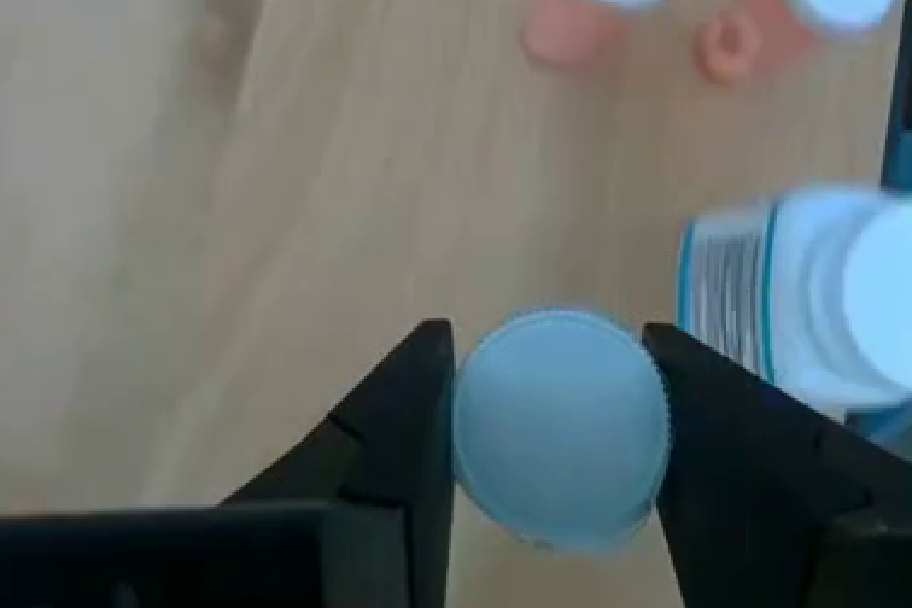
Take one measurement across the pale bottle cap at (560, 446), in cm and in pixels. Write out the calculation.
Actual span ≈ 2.7 cm
Opposite edges: (560, 310), (560, 548)
Apparent span = 548 − 310 = 238 px
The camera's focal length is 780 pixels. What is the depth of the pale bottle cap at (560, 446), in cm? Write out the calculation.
Distance = focal length × actual span ÷ apparent span = 780 × 2.7 ÷ 238 = 8.8 cm
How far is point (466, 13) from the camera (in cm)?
23.0
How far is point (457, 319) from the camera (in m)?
0.222
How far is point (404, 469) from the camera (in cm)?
6.9
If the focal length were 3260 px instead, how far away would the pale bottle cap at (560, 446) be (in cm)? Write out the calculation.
Distance = focal length × actual span ÷ apparent span = 3260 × 2.7 ÷ 238 = 37.0 cm
